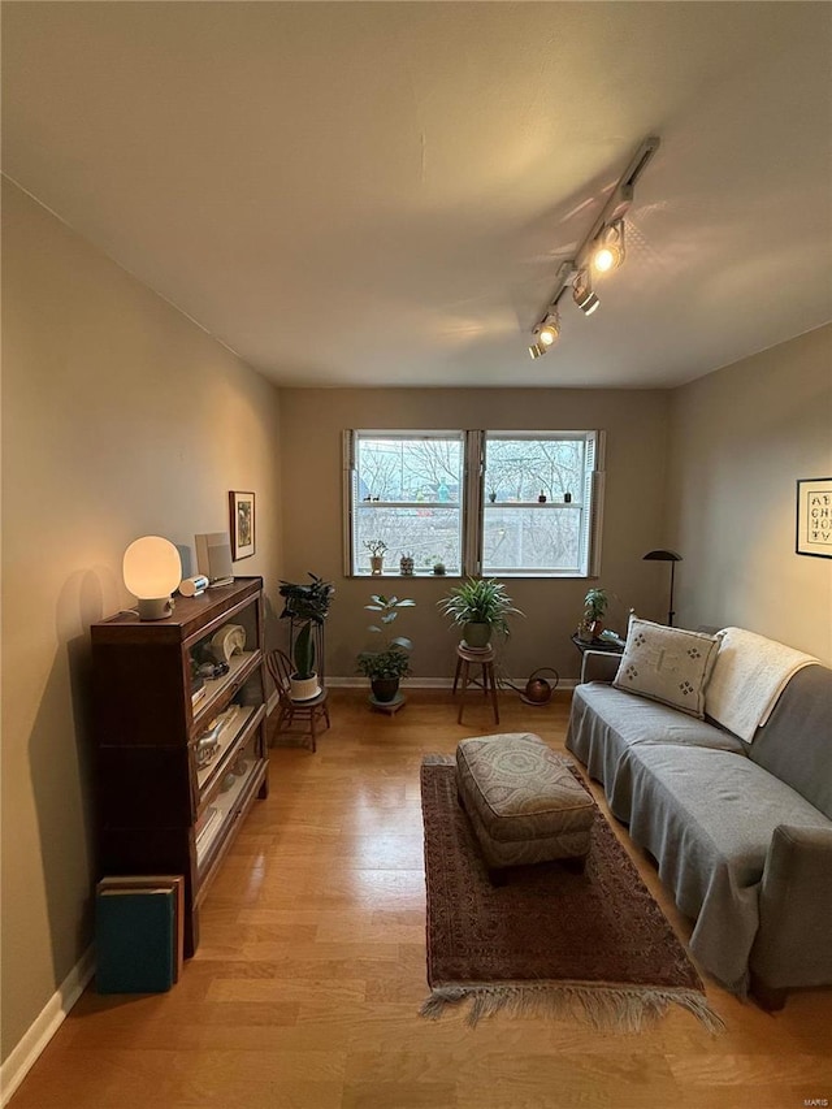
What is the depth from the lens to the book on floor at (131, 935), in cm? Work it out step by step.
Edges: (135, 889), (135, 995)
Actual size parallel to the image plane ≈ 34.8 cm
Size in the image = 995 - 889 = 106 px
Focal length ≈ 470 px
Distance = focal length * actual size / size in the image = 470 * 34.8 / 106 = 154.3 cm
